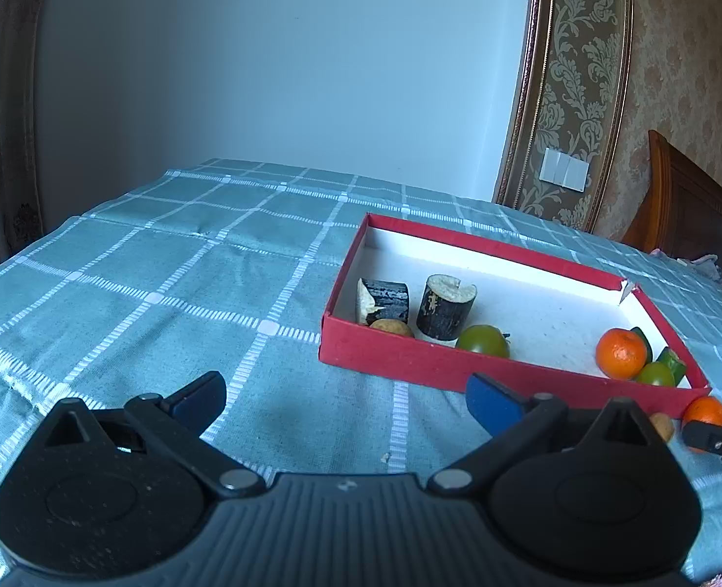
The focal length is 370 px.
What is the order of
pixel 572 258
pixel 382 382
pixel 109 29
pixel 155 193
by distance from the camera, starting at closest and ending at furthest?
pixel 382 382 → pixel 155 193 → pixel 572 258 → pixel 109 29

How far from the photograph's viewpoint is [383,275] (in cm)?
31.8

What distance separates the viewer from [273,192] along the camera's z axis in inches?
19.42

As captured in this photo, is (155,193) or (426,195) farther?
(426,195)

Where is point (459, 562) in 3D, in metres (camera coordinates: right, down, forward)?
(0.015, 0.039, 0.041)

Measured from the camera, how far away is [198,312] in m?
0.235

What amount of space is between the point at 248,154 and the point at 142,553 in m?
0.877

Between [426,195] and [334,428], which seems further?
[426,195]

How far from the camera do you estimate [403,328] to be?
0.207 metres

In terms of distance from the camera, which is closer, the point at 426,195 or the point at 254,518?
the point at 254,518

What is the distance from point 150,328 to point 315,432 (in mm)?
128

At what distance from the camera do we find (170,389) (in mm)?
171

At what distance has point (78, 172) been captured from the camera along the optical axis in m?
0.702

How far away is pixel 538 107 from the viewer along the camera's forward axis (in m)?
0.758

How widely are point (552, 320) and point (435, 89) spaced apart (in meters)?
0.707

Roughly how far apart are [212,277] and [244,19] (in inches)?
28.39

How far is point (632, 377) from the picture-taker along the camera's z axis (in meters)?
0.222

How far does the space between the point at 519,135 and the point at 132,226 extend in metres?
0.843

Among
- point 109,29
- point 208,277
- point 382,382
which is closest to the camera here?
point 382,382

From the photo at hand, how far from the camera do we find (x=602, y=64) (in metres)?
0.709

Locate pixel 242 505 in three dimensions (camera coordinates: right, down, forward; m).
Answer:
(-0.020, 0.036, 0.052)

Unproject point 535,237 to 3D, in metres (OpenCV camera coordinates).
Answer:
(0.281, -0.089, 0.534)

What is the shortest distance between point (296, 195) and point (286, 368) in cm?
34.9
